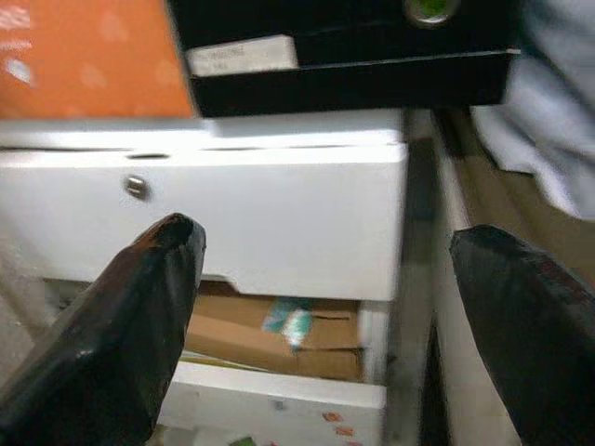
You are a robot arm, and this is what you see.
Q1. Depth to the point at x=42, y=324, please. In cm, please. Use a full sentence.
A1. The z-distance from the camera to the point at x=42, y=324 is 41.1 centimetres.

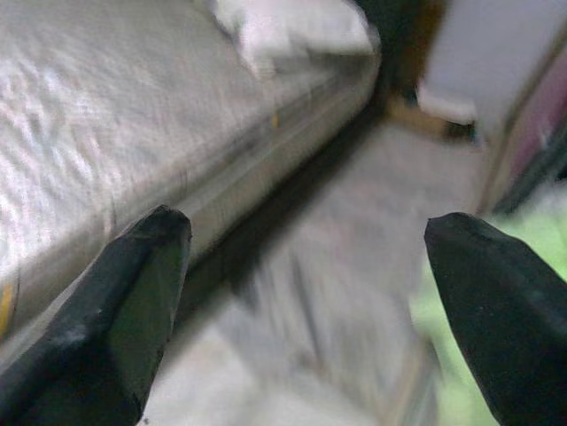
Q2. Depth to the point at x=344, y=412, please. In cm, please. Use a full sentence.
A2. The z-distance from the camera to the point at x=344, y=412 is 77.4 centimetres.

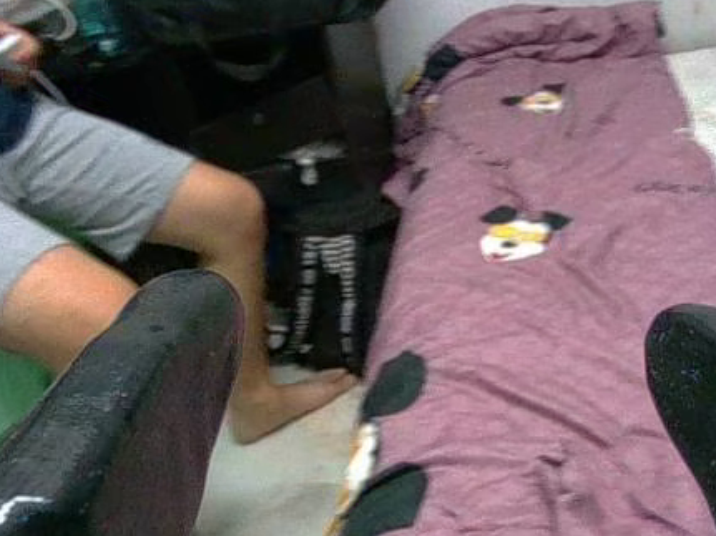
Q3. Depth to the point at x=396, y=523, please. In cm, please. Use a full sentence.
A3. The z-distance from the camera to the point at x=396, y=523 is 53.9 centimetres.

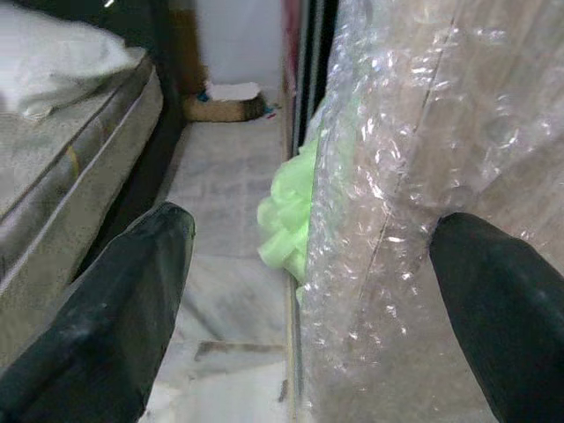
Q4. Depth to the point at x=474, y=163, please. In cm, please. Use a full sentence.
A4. The z-distance from the camera to the point at x=474, y=163 is 8.4 centimetres.

